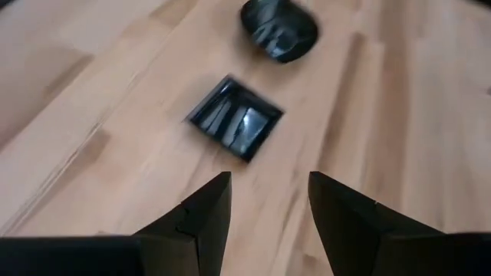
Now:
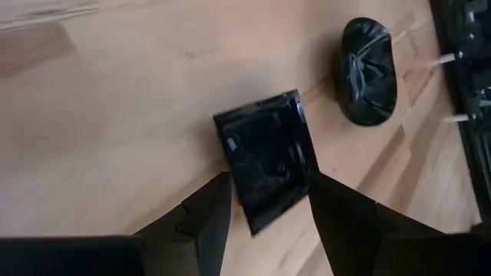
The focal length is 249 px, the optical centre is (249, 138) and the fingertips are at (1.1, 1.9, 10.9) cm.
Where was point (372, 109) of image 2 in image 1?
[298, 45]
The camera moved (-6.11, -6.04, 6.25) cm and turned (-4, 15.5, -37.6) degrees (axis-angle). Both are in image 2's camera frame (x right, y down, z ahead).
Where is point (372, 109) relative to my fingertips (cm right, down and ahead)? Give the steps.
Match in image 1: (298, 45)
Lens distortion: small
With the camera's turn undone = (298, 45) rotated by (4, -15.5, 37.6) degrees = (286, 58)
Parallax in x = 286 - 372 = -86 px
Pixels from centre = 286 - 249 = 37 px
Depth = (focal length · move right - pixels from centre · move ahead) / parallax = (249 · (-6.11) - 37 · 6.25) / (-86) = (-1521.39 - 231.25) / (-86) = -1752.64 / (-86) = 20.4 cm
Right of the camera = (x - centre x) · depth / focal length = (372 - 249) · 20.4 / 249 = 10.1 cm
Down from the camera = (y - centre y) · depth / focal length = (109 - 138) · 20.4 / 249 = -2.4 cm
From the fingertips = (right, down, depth) - fingertips = (10.1, -2.4, 20.4) - (1.1, 1.9, 10.9) = (9.0, -4.3, 9.5) cm
Between the fingers? no
